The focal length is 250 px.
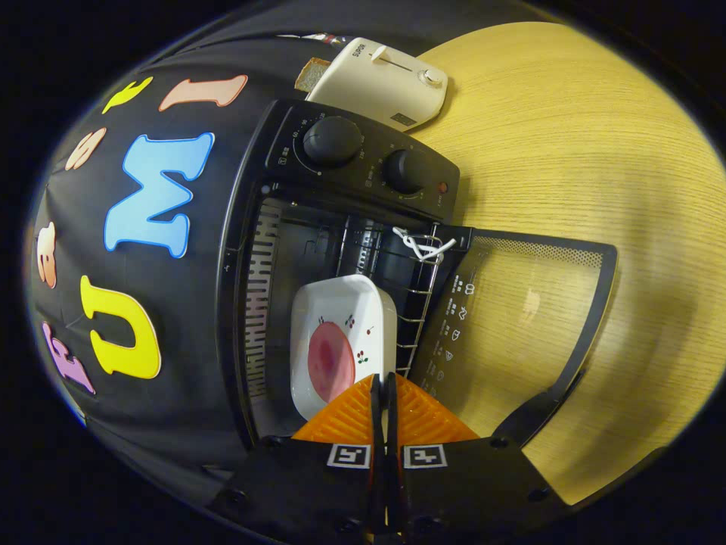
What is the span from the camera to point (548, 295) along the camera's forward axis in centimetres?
12.9

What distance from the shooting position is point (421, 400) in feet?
0.343

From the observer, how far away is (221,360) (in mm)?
132

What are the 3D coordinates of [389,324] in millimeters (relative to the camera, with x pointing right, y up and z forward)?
(15, -35, 142)

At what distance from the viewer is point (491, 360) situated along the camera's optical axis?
0.157 meters

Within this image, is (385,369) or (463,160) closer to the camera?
(385,369)

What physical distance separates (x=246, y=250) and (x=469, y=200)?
0.186 meters

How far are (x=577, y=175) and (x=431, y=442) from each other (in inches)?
8.03

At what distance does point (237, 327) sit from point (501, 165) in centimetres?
24.7

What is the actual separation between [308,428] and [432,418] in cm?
5.4

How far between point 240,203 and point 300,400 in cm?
20.1

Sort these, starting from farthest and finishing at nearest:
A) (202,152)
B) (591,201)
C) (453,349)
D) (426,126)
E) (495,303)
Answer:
(202,152), (426,126), (453,349), (495,303), (591,201)

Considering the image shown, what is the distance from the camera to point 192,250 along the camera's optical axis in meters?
0.495

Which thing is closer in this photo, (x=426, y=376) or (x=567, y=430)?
(x=567, y=430)

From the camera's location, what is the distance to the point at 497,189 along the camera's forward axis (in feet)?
0.577

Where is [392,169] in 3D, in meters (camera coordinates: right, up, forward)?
(0.018, 0.079, 0.153)

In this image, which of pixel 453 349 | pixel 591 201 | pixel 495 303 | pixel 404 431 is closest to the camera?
pixel 404 431

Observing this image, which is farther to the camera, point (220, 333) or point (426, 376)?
point (426, 376)

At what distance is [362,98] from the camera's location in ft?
0.680

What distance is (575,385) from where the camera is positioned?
9.4 centimetres

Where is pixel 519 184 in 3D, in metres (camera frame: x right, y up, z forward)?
(0.122, 0.083, 0.158)

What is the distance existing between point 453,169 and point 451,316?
0.142m

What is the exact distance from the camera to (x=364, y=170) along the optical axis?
14.8cm
